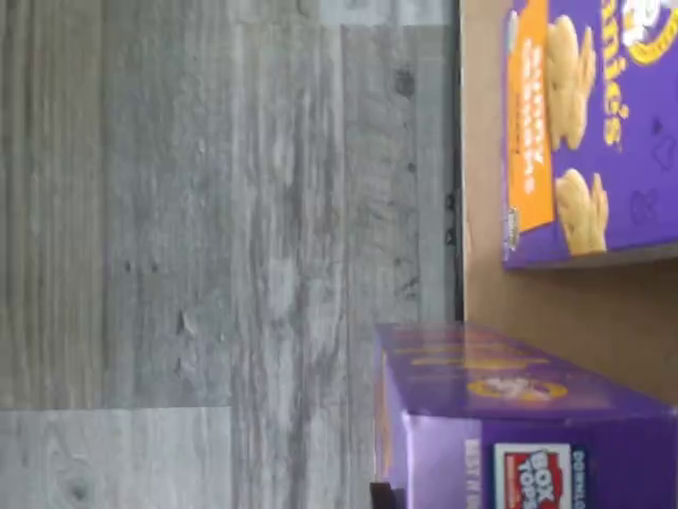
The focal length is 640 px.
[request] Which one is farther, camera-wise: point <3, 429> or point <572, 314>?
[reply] point <3, 429>
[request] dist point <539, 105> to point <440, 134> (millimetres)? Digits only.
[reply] 146
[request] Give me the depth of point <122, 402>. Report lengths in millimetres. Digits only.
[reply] 408
